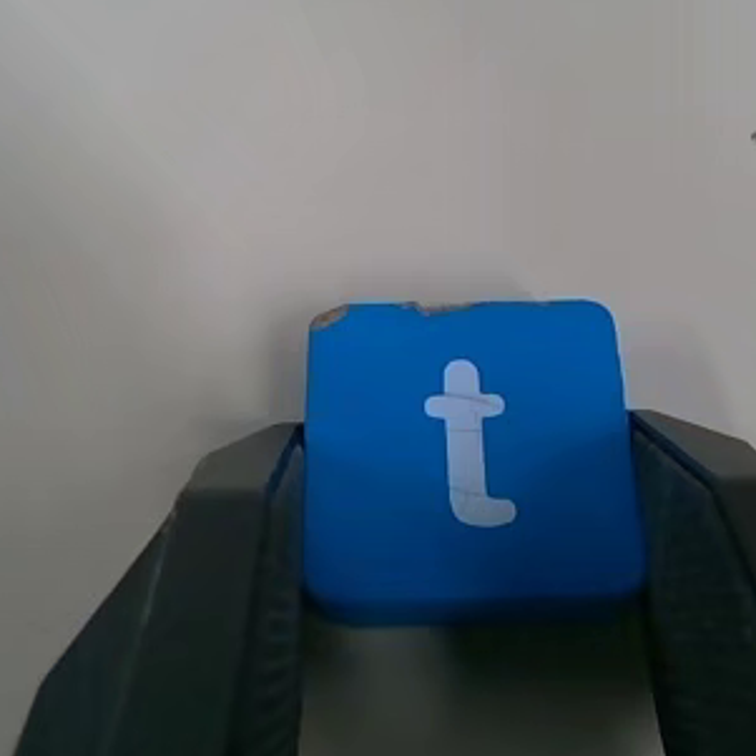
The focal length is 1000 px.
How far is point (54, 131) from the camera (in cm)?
14.1
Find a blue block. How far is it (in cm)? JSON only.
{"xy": [470, 478], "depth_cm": 9.3}
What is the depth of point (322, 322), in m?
0.10
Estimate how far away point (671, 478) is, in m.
0.08
